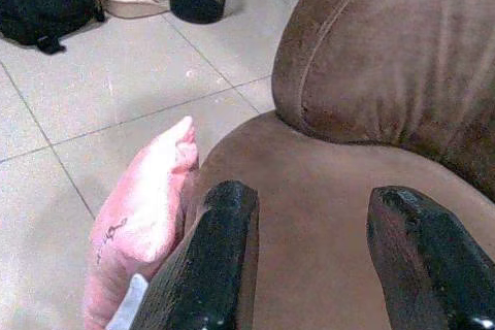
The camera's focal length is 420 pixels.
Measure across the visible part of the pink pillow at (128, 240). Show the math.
Real size ≈ 33.5 cm
Edge pixels: (83, 311), (194, 141)
Size in pixels = √((194 - 83)² + (311 - 141)²) = 203 px
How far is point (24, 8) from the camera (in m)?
1.117
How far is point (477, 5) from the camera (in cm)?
57.5
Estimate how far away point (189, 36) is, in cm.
141.8
